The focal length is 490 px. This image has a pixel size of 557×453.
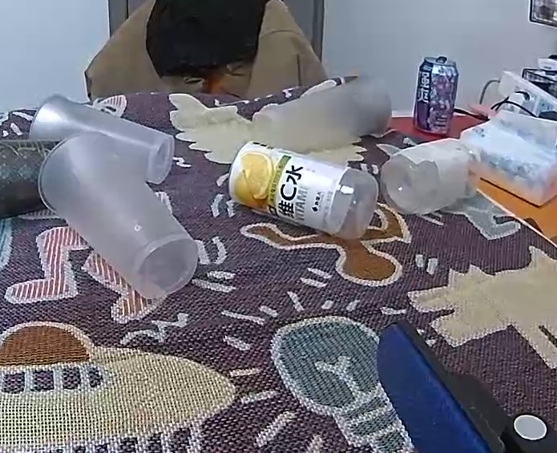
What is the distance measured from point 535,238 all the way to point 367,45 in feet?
4.694

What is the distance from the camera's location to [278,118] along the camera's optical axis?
23.47 inches

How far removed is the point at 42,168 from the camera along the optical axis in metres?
0.394

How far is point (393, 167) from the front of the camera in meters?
0.494

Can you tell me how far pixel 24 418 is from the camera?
0.784 feet

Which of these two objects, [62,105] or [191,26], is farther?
[191,26]

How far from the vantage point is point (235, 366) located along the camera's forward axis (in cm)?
30.7

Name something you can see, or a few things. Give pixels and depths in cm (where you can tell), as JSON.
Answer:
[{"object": "clear jar", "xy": [429, 176]}, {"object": "clear plastic cup", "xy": [116, 224]}, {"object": "jacket", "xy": [208, 44], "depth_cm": 110.6}, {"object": "lemon-label bottle", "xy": [300, 188], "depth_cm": 43.1}, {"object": "tall frosted cup", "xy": [328, 116], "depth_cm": 63.3}]

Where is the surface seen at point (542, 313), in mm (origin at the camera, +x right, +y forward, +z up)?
(224, 367, -75)

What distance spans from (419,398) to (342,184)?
13.02 inches

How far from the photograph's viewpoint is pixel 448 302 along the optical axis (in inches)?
14.83

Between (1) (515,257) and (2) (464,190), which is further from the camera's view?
(2) (464,190)

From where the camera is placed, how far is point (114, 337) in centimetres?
31.2

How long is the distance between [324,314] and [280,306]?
0.033m

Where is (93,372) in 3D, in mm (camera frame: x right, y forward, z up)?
(-112, 283, -93)

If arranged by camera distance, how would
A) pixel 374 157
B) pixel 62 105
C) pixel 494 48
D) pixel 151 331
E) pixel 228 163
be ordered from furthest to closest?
pixel 494 48
pixel 374 157
pixel 228 163
pixel 62 105
pixel 151 331

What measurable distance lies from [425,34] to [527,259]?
3.853 ft

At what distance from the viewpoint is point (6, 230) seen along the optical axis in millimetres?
410
